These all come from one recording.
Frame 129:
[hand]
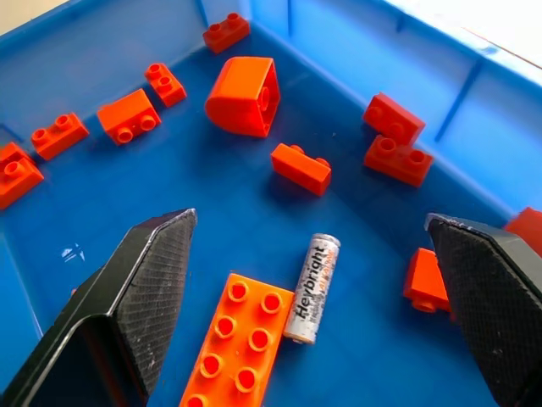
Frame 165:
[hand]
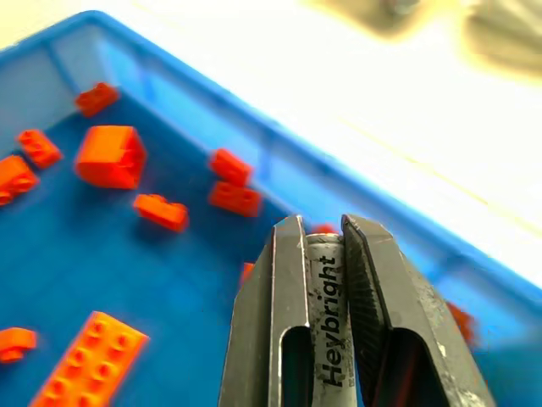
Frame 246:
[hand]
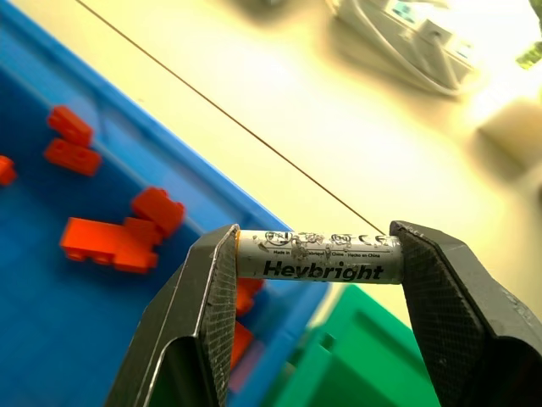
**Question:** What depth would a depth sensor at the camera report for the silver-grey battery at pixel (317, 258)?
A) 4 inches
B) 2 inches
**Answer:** A) 4 inches

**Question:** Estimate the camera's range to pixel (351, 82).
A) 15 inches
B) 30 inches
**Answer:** A) 15 inches

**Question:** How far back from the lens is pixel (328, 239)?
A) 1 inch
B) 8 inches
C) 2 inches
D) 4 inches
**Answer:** D) 4 inches

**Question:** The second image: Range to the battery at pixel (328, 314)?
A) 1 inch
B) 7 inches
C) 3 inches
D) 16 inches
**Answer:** C) 3 inches

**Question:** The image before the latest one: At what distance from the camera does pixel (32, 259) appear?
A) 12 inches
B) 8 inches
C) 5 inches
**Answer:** B) 8 inches

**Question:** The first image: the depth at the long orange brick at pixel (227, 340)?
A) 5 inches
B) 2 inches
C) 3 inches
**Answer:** A) 5 inches

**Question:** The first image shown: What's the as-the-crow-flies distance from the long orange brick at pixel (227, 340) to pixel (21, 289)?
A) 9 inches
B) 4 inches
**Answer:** B) 4 inches

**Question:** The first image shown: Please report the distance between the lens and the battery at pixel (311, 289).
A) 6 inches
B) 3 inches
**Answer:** A) 6 inches

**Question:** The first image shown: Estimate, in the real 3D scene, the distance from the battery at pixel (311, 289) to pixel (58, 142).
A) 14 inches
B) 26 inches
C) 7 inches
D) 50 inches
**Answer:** C) 7 inches

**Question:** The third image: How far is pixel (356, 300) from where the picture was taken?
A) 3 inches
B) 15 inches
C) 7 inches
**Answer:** C) 7 inches

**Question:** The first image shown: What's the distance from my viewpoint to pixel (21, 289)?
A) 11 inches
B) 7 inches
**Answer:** B) 7 inches

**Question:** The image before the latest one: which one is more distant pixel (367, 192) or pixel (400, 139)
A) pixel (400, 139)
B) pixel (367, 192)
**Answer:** A) pixel (400, 139)

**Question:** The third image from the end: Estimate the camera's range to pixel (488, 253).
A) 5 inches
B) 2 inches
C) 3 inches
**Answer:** C) 3 inches

